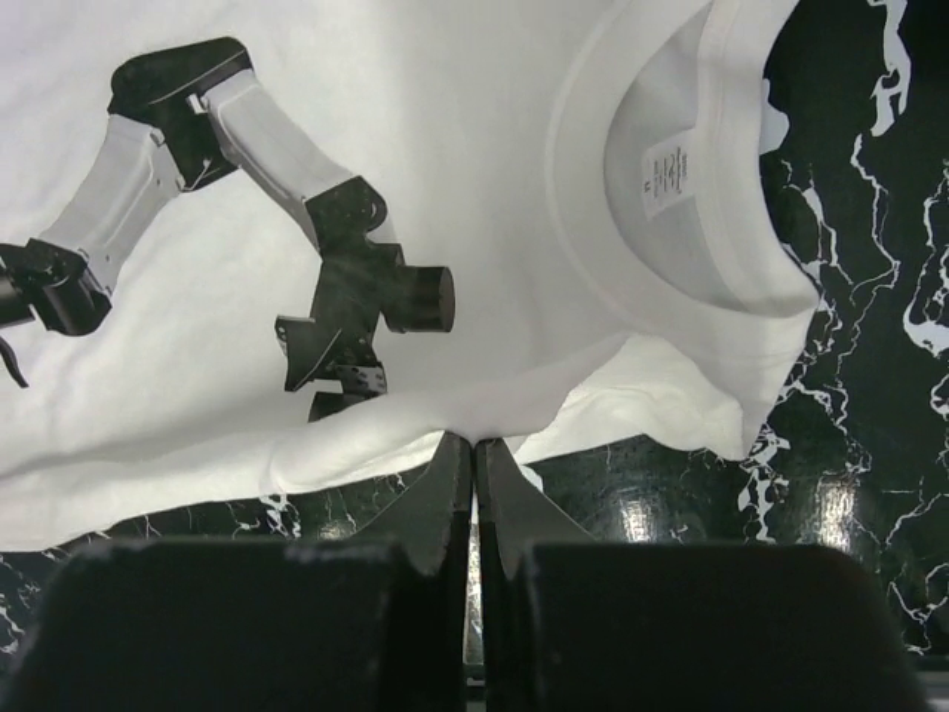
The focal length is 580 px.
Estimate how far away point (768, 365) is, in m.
0.288
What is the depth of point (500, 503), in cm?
9.5
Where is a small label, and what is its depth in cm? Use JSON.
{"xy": [663, 175], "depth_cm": 26.1}
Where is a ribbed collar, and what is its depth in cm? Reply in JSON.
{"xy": [675, 304], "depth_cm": 28.5}
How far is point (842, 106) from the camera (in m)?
0.240
